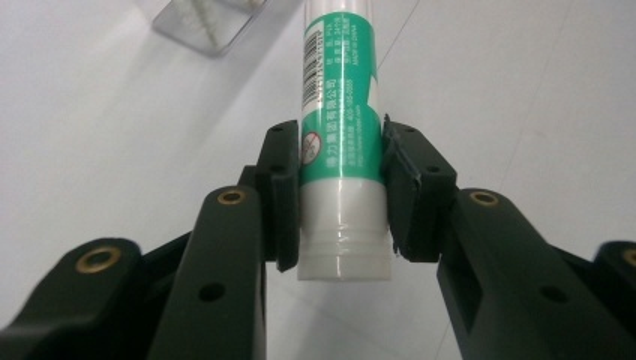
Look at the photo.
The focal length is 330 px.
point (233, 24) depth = 213 mm
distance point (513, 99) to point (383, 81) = 79 mm
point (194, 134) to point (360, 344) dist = 143 mm
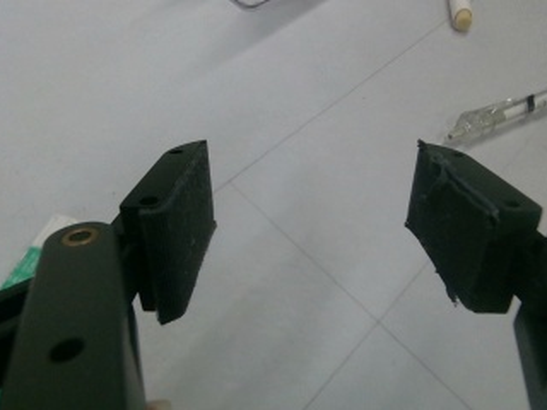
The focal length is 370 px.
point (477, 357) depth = 145 mm
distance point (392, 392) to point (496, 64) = 214 mm
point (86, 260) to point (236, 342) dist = 87 mm
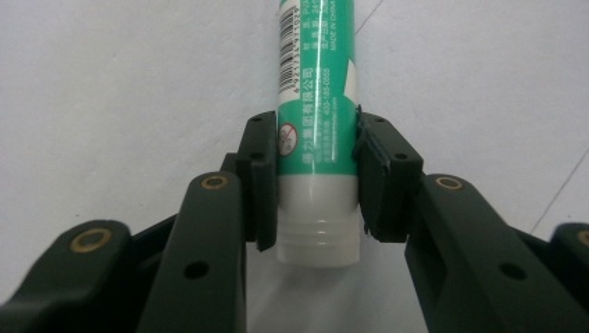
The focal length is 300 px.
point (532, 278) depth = 49 mm
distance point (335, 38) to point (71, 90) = 99 mm
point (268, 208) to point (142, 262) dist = 30 mm
